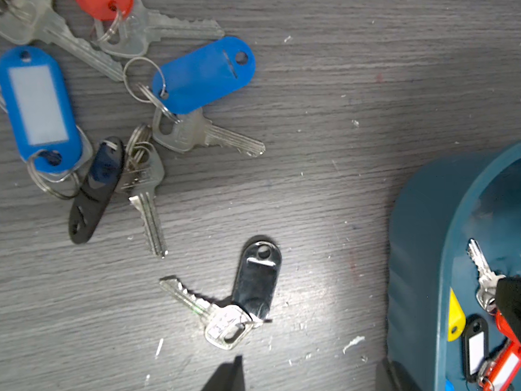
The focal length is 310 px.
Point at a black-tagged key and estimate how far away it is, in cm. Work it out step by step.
Pixel: (105, 173)
Edges: (72, 241), (120, 140)
Apparent span = sqrt((120 - 72)^2 + (241 - 140)^2) = 112 px
Real span ≈ 4.8 cm
Depth = focal length * real span / apparent span = 310 * 4.8 / 112 = 13.3 cm
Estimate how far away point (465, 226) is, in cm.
20.2
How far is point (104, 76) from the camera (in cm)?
13.8
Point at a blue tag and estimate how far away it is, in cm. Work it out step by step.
Pixel: (207, 73)
Edges: (167, 93), (252, 53)
Apparent span = sqrt((252 - 167)^2 + (93 - 53)^2) = 94 px
Real span ≈ 4.3 cm
Depth = focal length * real span / apparent span = 310 * 4.3 / 94 = 14.2 cm
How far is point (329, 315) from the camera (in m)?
0.19
